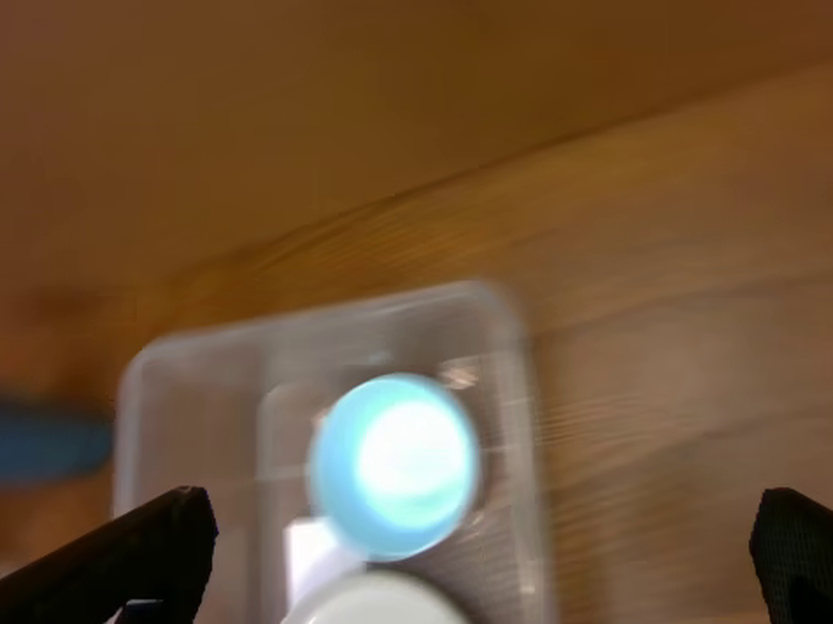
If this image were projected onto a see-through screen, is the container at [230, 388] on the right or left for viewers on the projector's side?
left
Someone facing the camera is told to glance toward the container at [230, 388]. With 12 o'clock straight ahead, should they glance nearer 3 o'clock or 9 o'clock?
3 o'clock
